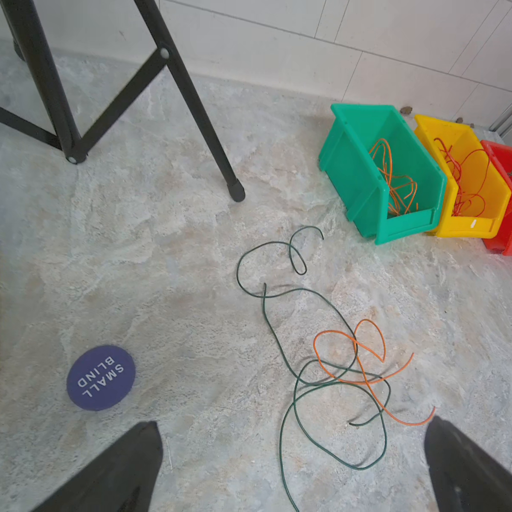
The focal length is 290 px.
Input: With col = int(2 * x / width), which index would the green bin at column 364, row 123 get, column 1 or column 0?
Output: column 1
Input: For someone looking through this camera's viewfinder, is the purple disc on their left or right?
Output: left
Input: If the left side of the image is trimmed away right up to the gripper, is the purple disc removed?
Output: yes
